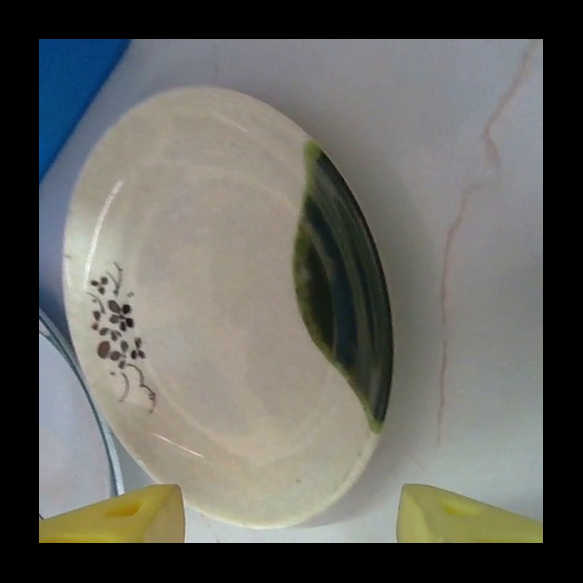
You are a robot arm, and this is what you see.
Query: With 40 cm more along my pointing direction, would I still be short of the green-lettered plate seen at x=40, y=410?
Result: no
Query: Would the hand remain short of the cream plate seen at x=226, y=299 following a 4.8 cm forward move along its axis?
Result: yes
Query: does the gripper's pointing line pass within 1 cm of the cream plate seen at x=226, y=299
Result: no
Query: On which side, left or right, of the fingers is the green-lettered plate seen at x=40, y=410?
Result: left
